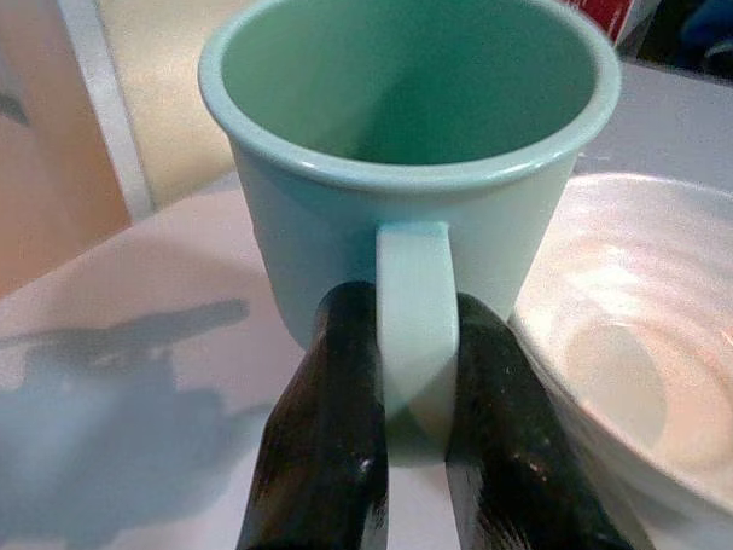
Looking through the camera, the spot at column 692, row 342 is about 8.7 inches away.
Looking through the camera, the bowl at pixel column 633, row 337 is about 8.6 inches away.
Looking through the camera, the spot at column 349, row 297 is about 3.3 inches away.
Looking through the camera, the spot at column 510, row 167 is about 2.9 inches away.
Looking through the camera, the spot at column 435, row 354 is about 2.8 inches away.
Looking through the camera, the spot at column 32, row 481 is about 6.4 inches away.
